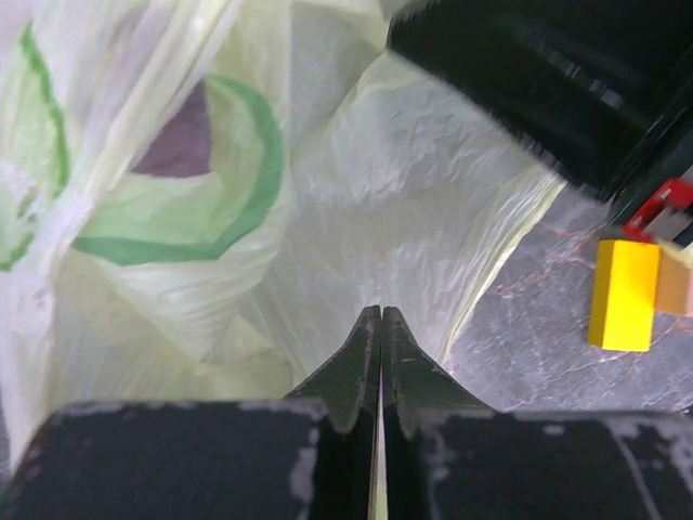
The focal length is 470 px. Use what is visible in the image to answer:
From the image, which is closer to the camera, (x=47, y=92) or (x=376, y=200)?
(x=47, y=92)

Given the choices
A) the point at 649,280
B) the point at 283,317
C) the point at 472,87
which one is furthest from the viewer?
the point at 649,280

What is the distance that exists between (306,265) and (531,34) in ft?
0.36

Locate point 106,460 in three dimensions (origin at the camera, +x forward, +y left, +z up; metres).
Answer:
(0.032, 0.016, -0.013)

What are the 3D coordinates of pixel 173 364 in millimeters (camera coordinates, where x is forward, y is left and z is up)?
(165, 58, -36)

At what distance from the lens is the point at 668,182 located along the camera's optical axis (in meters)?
0.10

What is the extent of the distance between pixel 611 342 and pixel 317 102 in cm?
16.5

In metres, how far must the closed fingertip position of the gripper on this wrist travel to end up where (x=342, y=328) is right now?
0.04

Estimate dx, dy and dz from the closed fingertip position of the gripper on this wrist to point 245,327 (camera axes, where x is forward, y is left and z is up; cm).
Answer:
(2.6, 4.8, -0.6)

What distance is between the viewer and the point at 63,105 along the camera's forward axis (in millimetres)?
146

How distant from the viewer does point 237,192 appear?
0.545 ft

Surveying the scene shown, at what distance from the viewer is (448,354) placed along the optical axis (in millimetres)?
203

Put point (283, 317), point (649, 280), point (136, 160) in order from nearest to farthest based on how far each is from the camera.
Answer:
point (136, 160), point (283, 317), point (649, 280)

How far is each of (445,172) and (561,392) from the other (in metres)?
0.12

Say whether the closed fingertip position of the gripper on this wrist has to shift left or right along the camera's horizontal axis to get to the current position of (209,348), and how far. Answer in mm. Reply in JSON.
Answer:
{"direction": "left", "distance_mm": 59}

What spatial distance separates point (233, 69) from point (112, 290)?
0.276 ft

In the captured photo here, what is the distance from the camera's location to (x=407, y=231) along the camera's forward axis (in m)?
0.19

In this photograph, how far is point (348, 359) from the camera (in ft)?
0.33

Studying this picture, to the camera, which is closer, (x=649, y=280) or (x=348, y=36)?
(x=348, y=36)

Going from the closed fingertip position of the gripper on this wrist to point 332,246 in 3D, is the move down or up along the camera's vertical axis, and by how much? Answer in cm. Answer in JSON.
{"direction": "up", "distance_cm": 2.4}

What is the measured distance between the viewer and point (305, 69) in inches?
7.03

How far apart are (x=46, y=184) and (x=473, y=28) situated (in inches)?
5.14

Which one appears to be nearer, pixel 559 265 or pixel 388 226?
pixel 388 226

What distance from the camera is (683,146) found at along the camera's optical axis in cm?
8.8

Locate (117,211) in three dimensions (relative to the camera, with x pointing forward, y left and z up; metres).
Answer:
(0.154, 0.071, 0.015)

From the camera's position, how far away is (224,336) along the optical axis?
17.1 cm

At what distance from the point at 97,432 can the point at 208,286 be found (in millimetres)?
135
